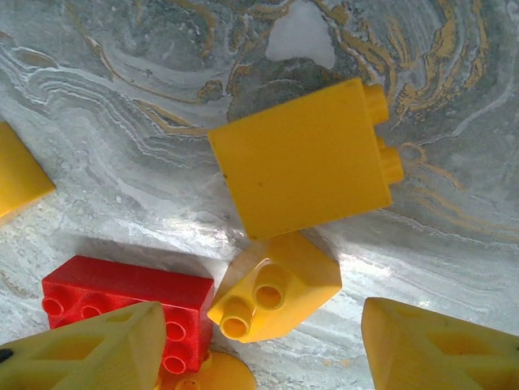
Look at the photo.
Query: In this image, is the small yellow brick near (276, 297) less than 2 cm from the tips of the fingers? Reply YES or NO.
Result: YES
